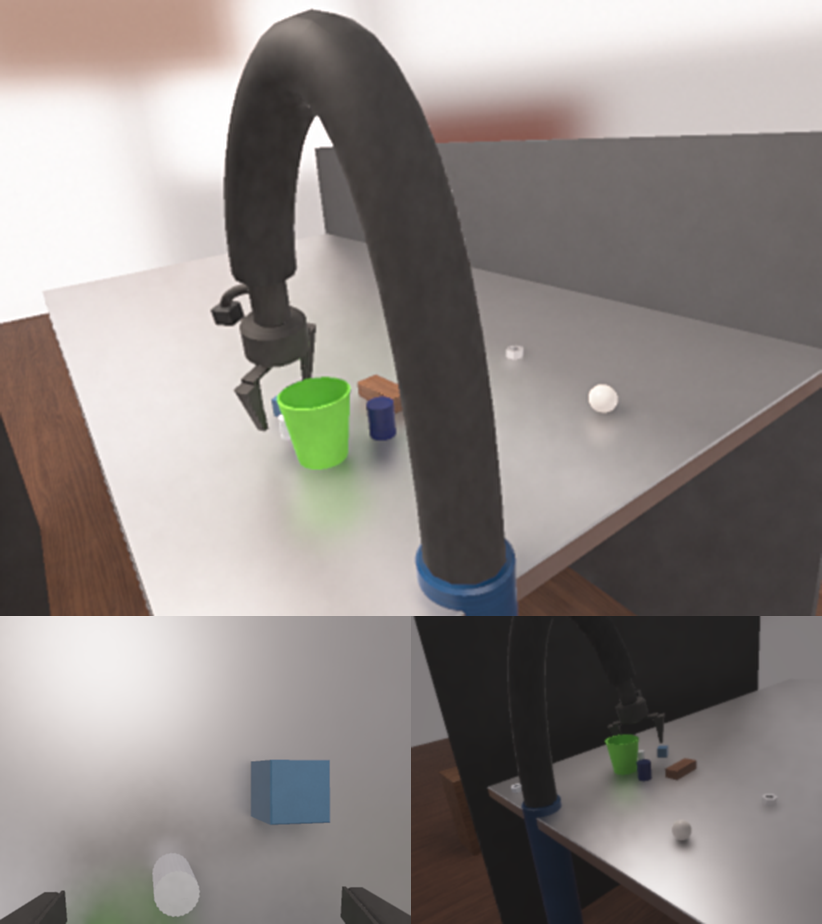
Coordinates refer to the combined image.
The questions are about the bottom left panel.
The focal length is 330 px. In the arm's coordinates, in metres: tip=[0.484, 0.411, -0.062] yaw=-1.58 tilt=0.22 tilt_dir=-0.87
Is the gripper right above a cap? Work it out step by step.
Cap: at (174, 886)
Going straight down, the gripper lands at: (198, 889)
Offset right in the picture ≈ -0.010 m
Offset up in the picture ≈ 0.002 m
Picture right, in the arm's axes = (cos(yaw), sin(yaw)) = (cos(-1.58), sin(-1.58)) = (-0.009, -1.000)
Picture up, in the arm's axes = (-sin(yaw), cos(yaw)) = (1.000, -0.009)
Move = offset right × picture right + offset up × picture up = -0.010 × (-0.009, -1.000) + 0.002 × (1.000, -0.009) = (0.002, 0.010) m
Goal = tip + move = (0.484, 0.411) + (0.002, 0.010) = (0.486, 0.421) m
Distance to move = √(0.002² + 0.010²) = 0.010 m
Lined up (within 0.02 m)? 0.010 < 0.02, so yes
